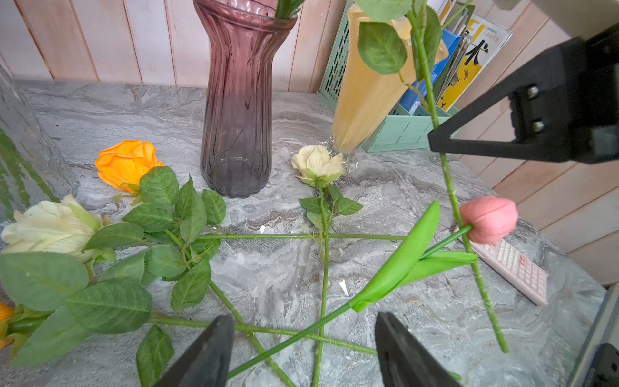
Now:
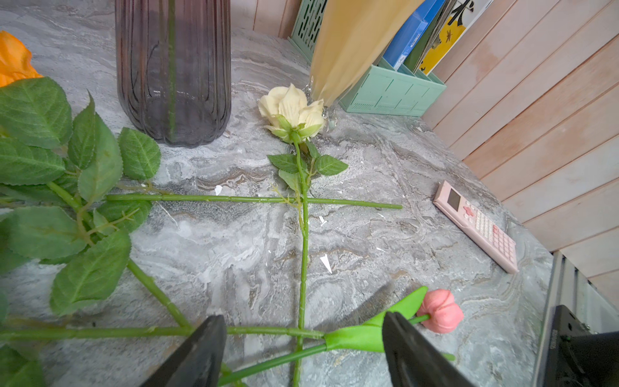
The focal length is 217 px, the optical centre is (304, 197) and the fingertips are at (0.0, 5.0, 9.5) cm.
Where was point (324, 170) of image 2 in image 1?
[342, 211]
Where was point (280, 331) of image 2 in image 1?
[304, 335]
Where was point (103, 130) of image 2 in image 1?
[196, 196]
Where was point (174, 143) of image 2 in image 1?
[233, 196]
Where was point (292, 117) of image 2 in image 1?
[317, 169]
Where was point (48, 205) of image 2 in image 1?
[165, 244]
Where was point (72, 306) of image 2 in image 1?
[181, 306]
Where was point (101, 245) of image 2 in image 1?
[194, 269]
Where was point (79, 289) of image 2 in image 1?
[185, 296]
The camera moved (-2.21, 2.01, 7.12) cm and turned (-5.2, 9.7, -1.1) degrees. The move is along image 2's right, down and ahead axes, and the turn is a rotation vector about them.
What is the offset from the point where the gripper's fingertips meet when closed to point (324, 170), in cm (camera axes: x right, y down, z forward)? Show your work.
In image 1: (342, 211)
Lens distortion: small, but non-square pixels can throw off triangulation
Estimated depth ~ 25.7 cm
Right of the camera ~ 2.4 cm
Down from the camera ~ -3.0 cm
From the fingertips = (right, down, depth) - fingertips = (2.4, -3.0, 25.7) - (0.0, 5.0, 9.5) = (2.4, -8.0, 16.2) cm
Between the fingers? no
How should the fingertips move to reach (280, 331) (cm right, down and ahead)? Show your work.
In image 1: (304, 335)
Lens distortion: small, but non-square pixels can throw off triangulation
Estimated depth ~ 16.2 cm
Right of the camera ~ -1.8 cm
Down from the camera ~ 9.3 cm
From the fingertips = (right, down, depth) - fingertips = (-1.8, 9.3, 16.2) - (0.0, 5.0, 9.5) = (-1.8, 4.3, 6.7) cm
Between the fingers? no
